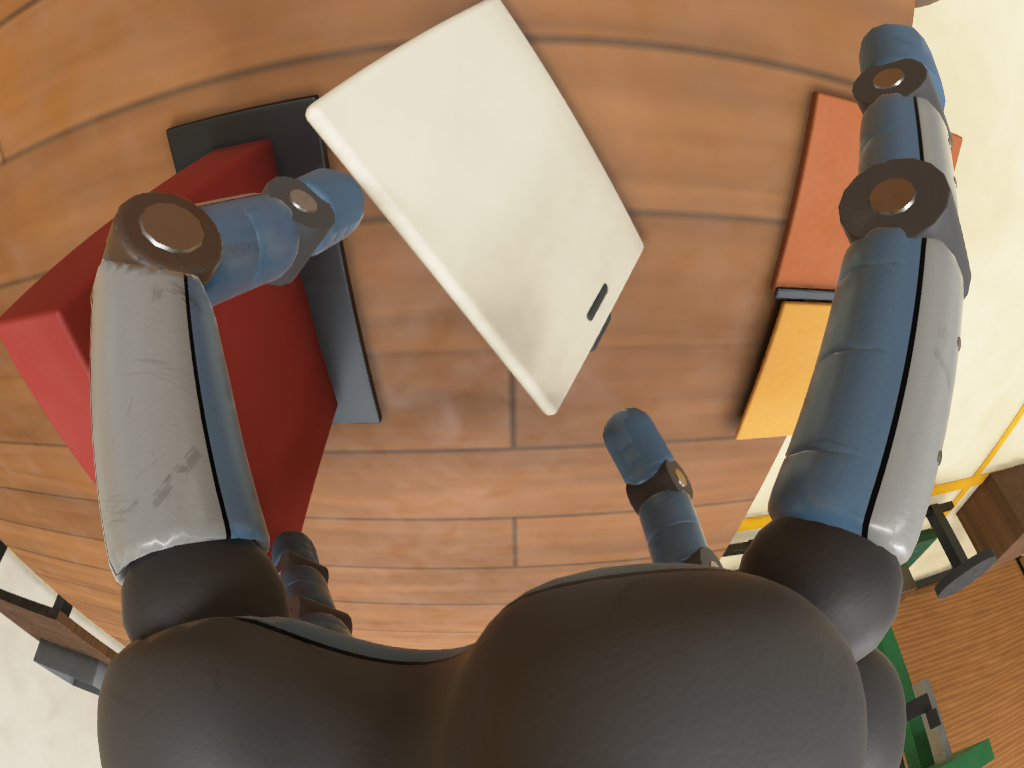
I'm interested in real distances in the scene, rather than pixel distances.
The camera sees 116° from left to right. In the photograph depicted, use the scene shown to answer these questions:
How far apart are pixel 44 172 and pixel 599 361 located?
0.43m

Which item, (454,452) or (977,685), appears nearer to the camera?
(454,452)

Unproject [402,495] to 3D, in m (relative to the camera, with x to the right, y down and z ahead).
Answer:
(-0.101, 0.102, 0.449)

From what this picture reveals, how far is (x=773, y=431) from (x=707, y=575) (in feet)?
1.34

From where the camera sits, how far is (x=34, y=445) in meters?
0.40

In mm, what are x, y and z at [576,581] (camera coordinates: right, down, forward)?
(5, 16, 39)

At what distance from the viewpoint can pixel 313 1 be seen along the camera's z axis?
0.19 meters

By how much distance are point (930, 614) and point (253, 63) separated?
4577 millimetres

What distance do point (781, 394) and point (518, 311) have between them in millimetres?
258

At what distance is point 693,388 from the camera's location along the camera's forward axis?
0.38 meters

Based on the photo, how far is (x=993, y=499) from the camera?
191.6 cm

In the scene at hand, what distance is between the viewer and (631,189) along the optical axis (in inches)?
10.73

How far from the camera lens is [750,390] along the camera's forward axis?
379mm

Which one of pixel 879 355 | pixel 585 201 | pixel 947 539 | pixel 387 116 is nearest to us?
pixel 879 355

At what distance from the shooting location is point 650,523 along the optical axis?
0.17 meters

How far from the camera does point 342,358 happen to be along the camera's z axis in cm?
33.5

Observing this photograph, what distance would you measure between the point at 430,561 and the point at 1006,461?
3327 mm

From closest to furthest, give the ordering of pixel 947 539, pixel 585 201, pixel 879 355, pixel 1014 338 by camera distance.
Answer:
pixel 879 355 → pixel 585 201 → pixel 1014 338 → pixel 947 539

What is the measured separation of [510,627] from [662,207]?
11.36 inches

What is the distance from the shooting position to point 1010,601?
2.51 metres

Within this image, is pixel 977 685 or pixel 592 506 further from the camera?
pixel 977 685

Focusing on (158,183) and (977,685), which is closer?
(158,183)

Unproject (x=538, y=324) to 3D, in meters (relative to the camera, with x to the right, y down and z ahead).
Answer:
(0.012, -0.027, 0.224)
